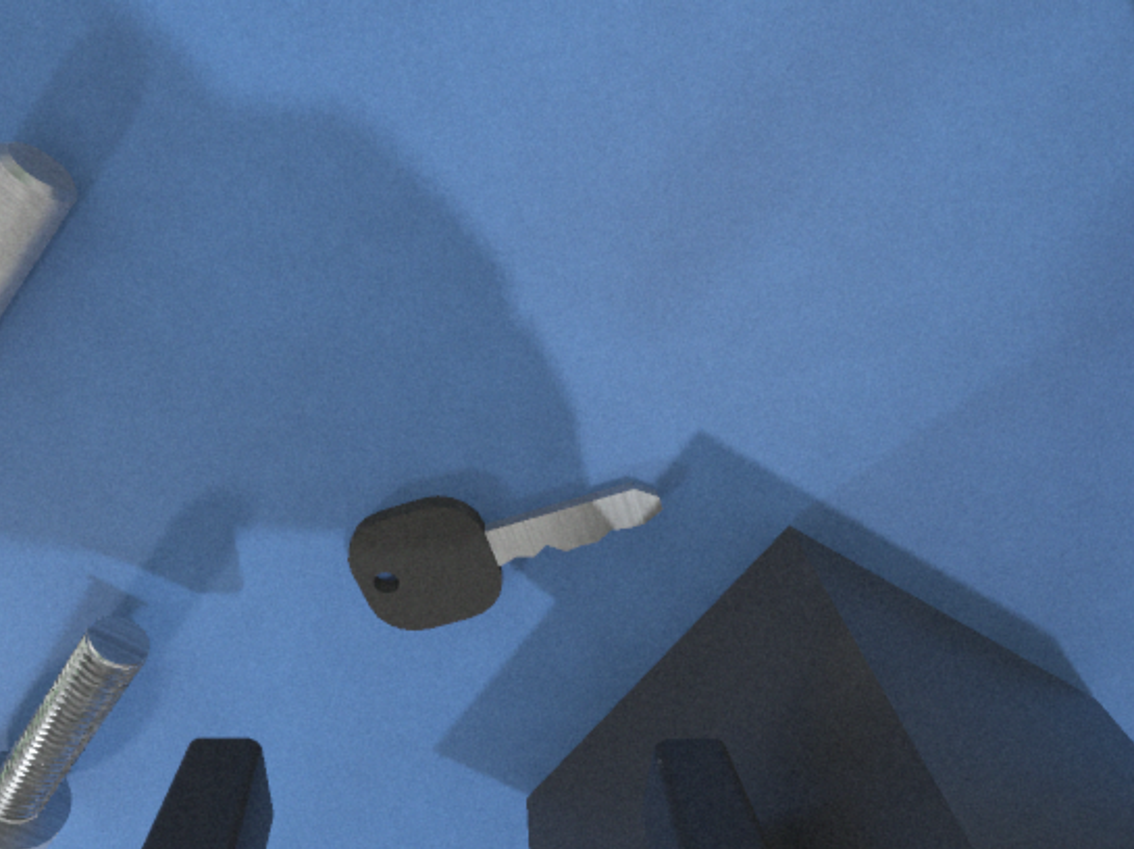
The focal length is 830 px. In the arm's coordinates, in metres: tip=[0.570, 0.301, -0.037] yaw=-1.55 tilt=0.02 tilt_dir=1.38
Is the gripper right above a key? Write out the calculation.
Key: pixel (473, 552)
Where the gripper would land: (463, 612)
Gap right in the image: about 0.001 m
Gap up in the image: about 0.012 m
Image right, in the arm's axes = (cos(yaw), sin(yaw)) = (cos(-1.55), sin(-1.55)) = (0.021, -1.000)
Image up, in the arm's axes = (-sin(yaw), cos(yaw)) = (1.000, 0.021)
Move = gap right * image right + gap up * image up = 0.001 * (0.021, -1.000) + 0.012 * (1.000, 0.021) = (0.012, -0.001) m
Goal = tip + move = (0.570, 0.301) + (0.012, -0.001) = (0.582, 0.300) m
Length of the move = sqrt(0.012^2 + (-0.001)^2) = 0.012 m
Lined up (within 0.02 m)? 0.012 < 0.02, so yes
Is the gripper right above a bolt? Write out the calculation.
Bolt: pixel (44, 754)
Where the gripper would land: (463, 612)
Gap right in the image: about -0.066 m
Gap up in the image: about -0.021 m
Image right, in the arm's axes = (cos(yaw), sin(yaw)) = (cos(-1.55), sin(-1.55)) = (0.021, -1.000)
Image up, in the arm's axes = (-sin(yaw), cos(yaw)) = (1.000, 0.021)
Move = gap right * image right + gap up * image up = -0.066 * (0.021, -1.000) + (-0.021) * (1.000, 0.021) = (-0.022, 0.066) m
Goal = tip + move = (0.570, 0.301) + (-0.022, 0.066) = (0.548, 0.367) m
Length of the move = sqrt((-0.022)^2 + 0.066^2) = 0.070 m
Lined up (within 0.02 m)? 0.070 >= 0.02, so no
